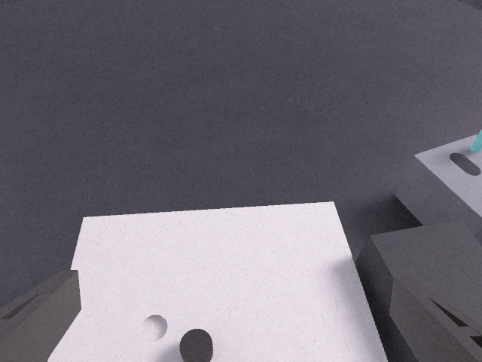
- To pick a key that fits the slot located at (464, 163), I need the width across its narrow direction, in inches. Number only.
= 0.6
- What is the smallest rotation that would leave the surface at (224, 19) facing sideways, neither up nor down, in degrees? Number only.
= 90
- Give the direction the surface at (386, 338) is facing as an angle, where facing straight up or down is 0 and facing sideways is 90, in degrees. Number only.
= 90
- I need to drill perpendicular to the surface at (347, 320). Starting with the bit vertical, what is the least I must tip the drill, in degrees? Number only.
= 0
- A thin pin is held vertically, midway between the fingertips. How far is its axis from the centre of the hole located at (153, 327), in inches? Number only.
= 2.2
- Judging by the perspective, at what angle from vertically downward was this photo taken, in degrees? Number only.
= 43
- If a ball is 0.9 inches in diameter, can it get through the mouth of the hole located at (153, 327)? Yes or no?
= No.
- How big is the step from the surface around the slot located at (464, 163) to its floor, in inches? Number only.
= 0.3
